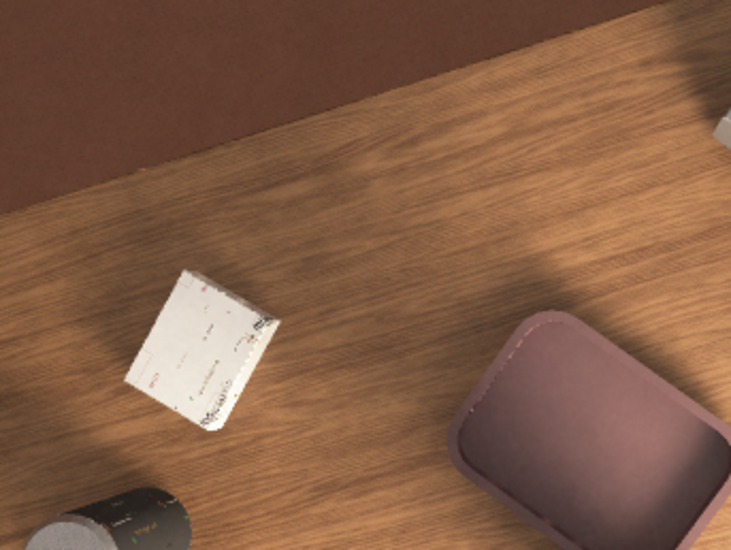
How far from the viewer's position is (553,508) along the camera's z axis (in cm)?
69.4

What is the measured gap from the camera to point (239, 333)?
72.8 centimetres

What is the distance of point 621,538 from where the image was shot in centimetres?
68.3

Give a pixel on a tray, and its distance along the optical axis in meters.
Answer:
[595,450], 0.690 meters

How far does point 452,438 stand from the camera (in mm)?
694

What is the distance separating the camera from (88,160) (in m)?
1.720

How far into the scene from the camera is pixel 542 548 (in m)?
0.697

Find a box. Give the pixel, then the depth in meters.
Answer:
(201, 350), 0.733 meters

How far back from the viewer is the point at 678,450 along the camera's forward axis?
0.678 m
